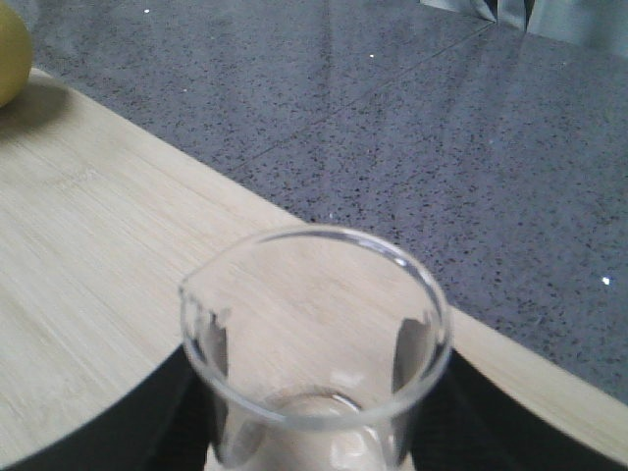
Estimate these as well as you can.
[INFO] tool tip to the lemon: 0.23m
